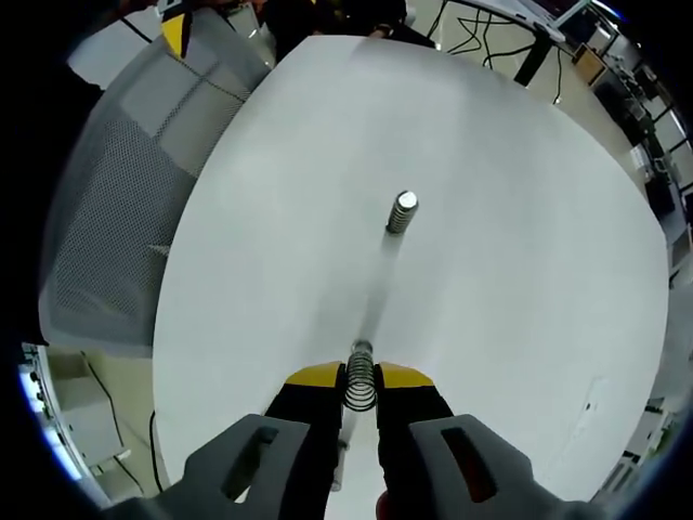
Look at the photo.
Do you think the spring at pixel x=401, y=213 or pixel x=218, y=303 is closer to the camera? spring at pixel x=401, y=213
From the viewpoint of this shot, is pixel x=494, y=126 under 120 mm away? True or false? False.
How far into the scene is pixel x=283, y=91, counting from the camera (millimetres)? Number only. 222
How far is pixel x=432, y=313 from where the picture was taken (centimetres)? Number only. 17.7
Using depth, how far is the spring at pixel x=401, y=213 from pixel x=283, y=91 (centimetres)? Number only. 24.0
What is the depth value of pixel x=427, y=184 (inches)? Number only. 7.6
